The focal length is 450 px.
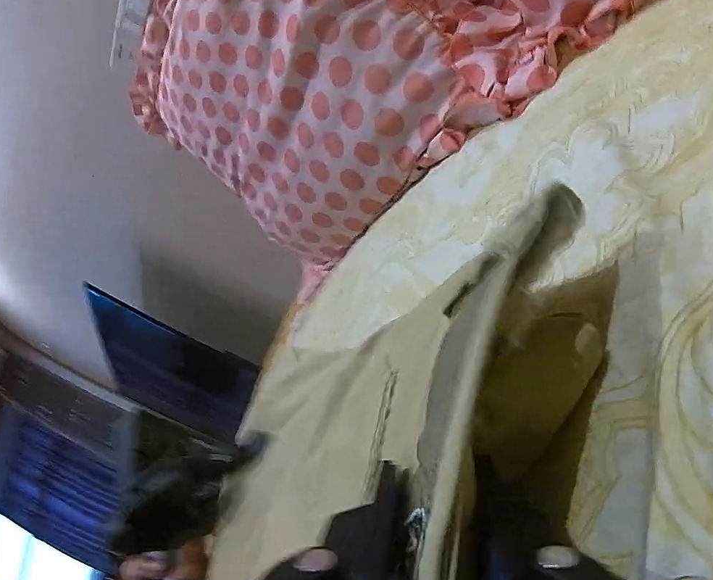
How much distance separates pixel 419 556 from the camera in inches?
2.92

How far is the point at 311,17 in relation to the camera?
1.195ft

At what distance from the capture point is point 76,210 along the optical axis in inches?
41.59

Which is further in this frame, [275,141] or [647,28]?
[275,141]

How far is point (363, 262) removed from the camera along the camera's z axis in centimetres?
44.5

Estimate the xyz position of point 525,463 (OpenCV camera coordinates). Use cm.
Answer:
(4.4, 4.5, 10.6)

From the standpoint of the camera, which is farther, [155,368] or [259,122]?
[155,368]

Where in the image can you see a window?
[32,579]

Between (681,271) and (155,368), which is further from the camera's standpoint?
(155,368)

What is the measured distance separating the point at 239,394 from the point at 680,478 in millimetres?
1229

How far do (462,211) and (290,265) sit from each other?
70.8 centimetres

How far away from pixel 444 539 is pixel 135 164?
3.107 ft

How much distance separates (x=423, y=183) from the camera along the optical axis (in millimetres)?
391

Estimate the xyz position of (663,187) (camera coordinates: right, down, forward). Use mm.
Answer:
(92, -36, 114)

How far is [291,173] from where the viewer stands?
51.0 cm

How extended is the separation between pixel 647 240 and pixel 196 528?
1.238ft

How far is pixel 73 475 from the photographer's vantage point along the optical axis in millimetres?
2716

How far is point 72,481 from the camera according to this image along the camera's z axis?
2689 mm
